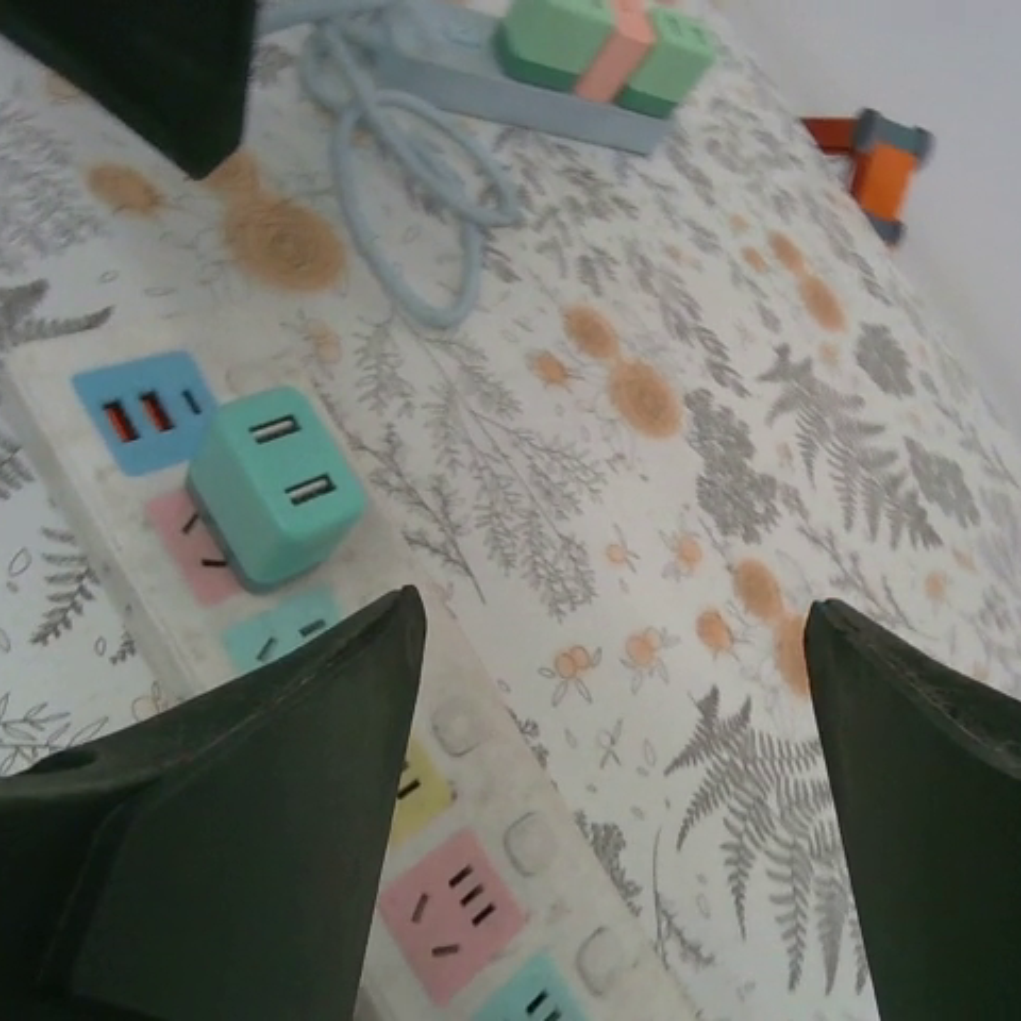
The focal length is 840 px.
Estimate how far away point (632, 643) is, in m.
0.347
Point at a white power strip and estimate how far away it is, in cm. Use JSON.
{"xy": [541, 945], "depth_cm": 24.5}
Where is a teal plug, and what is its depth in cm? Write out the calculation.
Position in the image: (275, 490)
Endpoints: (224, 404), (319, 563)
Apparent size = √((319 − 224)² + (563 − 404)²) = 185 px
Actual size ≈ 4.7 cm
Depth = focal length × actual size ÷ apparent size = 840 × 4.7 ÷ 185 = 21.3 cm
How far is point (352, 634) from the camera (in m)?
0.120
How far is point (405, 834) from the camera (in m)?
0.236
